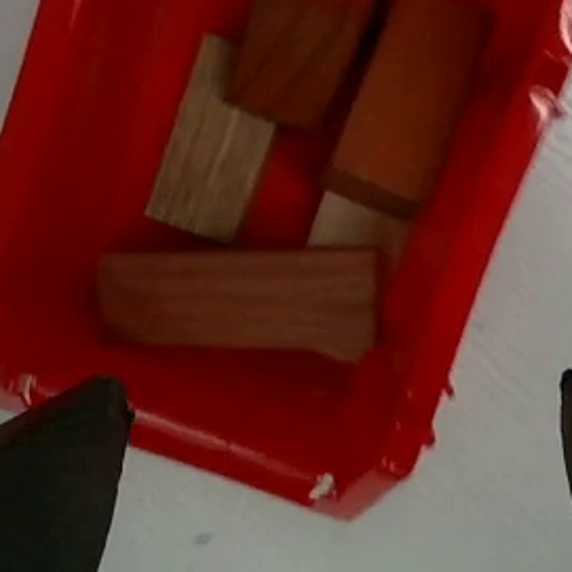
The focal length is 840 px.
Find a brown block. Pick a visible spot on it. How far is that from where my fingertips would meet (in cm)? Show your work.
Where the fingertips would meet: at (341, 384), depth ≈ 14.9 cm
Brown block: at (298, 300), depth ≈ 25.1 cm
Ahead = object depth - fingertip depth = 25.1 - 14.9 = 10.2 cm
Right of the fingertips ≈ -1.7 cm
Down from the fingertips ≈ -1.2 cm
Total distance = √(ahead² + right² + down²) = √(10.2² + (-1.7)² + (-1.2)²) = 10.4 cm
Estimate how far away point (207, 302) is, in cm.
25.1
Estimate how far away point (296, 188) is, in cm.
26.9
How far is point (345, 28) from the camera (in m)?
0.229
